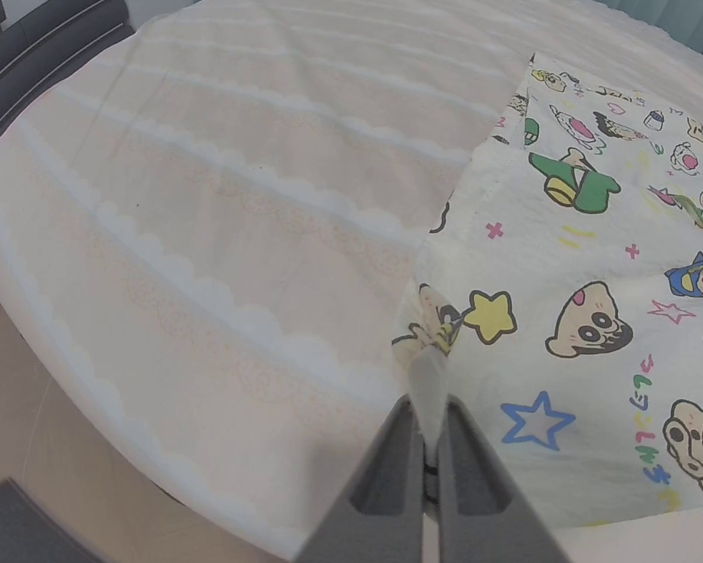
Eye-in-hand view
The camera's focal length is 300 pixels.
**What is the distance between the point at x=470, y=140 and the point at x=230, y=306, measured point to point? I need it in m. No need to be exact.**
0.19 m

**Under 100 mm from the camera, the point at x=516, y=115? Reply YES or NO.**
NO

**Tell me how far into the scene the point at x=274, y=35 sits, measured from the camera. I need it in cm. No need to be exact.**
30 cm

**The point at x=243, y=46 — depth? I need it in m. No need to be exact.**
0.30 m

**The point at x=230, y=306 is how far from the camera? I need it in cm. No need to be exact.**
15 cm

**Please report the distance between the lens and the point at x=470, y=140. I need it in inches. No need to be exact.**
8 in

